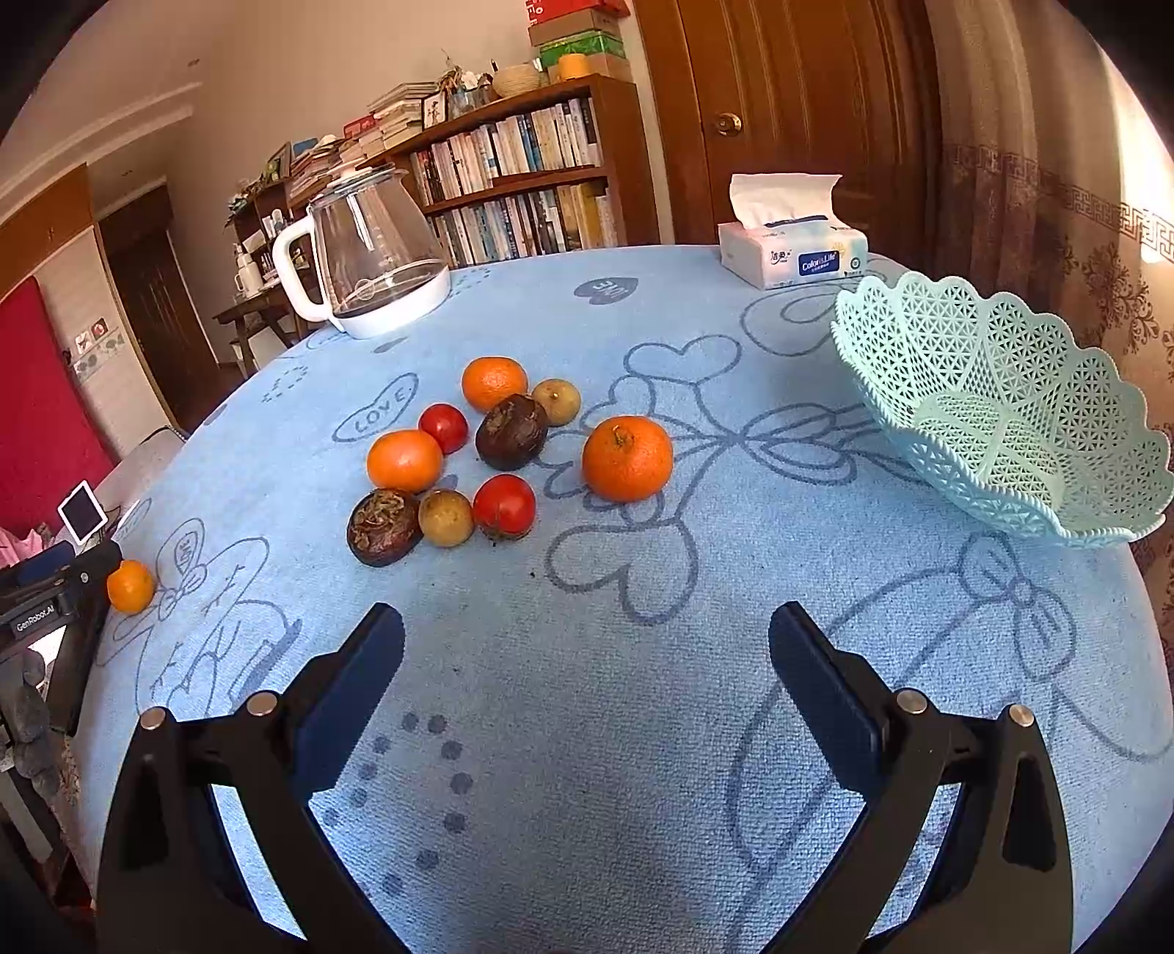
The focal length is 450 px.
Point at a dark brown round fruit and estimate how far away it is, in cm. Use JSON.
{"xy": [511, 435], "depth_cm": 21.8}
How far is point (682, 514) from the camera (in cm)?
18.6
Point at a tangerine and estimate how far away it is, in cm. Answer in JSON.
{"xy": [625, 452], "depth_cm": 18.0}
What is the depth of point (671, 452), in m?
0.186
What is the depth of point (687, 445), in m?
0.216
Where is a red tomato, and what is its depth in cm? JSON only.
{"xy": [442, 422], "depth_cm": 24.2}
